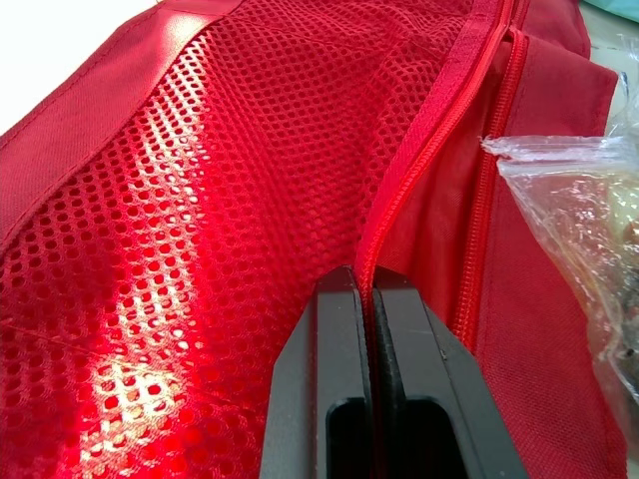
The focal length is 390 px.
farther of the spot at x=53, y=455 and the spot at x=218, y=138 ... spot at x=218, y=138
farther of the spot at x=187, y=257 and the spot at x=326, y=164 ... spot at x=326, y=164
farther of the spot at x=481, y=302 and the spot at x=482, y=113 ... spot at x=482, y=113
viewer distance to the spot at x=110, y=235 (cm) ... 9.7
spatial distance the spot at x=53, y=455 to the spot at x=326, y=164 (cm) ... 9.5
